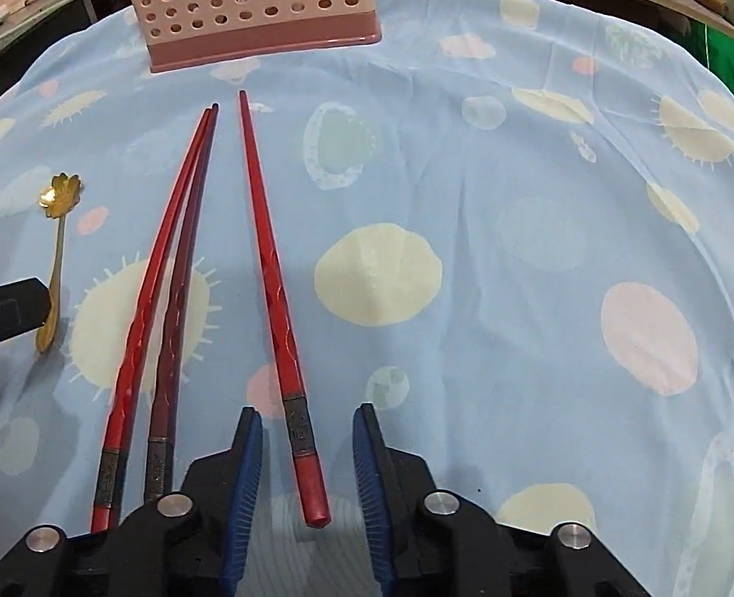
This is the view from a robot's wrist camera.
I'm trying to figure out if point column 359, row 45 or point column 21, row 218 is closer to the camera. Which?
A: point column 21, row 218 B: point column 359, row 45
A
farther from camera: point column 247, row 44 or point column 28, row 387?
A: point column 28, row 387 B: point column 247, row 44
B
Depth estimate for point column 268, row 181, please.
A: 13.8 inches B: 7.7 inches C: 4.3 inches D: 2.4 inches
B
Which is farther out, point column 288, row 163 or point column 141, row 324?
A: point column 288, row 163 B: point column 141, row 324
A
